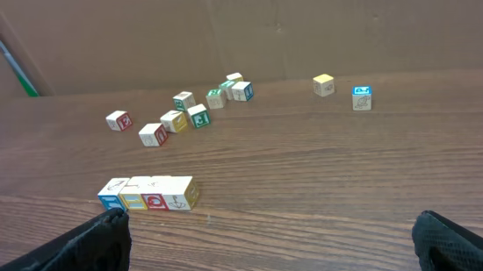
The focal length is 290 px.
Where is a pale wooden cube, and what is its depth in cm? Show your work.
Pixel: (153, 134)
Edges: (147, 124), (158, 146)
Size in pixels = sqrt((158 - 147)^2 + (146 - 124)^2) = 25 px
Physical size ≈ 4.3 cm
Distance from the camera = focal length * physical size / size in pixels = 290 * 4.3 / 25 = 49.9 cm
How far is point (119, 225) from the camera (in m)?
0.087
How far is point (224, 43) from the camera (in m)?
0.636
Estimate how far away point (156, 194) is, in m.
0.341
